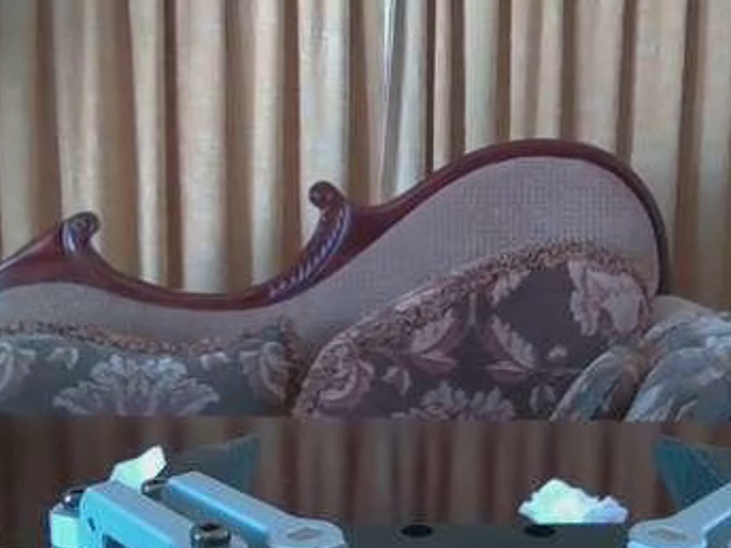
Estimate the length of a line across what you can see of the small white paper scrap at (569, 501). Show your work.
Physical size ~ 6.3 cm
Endpoints: (523, 501), (617, 501)
Size in the image = 617 - 523 = 94 px
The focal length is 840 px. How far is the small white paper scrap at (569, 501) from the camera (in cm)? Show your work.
Depth = focal length * physical size / size in the image = 840 * 6.3 / 94 = 56.3 cm
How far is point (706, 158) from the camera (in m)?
2.535
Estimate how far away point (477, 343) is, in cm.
169.1
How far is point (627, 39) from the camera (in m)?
2.496
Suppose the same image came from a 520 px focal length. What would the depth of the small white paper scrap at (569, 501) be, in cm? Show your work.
Depth = focal length * physical size / size in the image = 520 * 6.3 / 94 = 34.9 cm
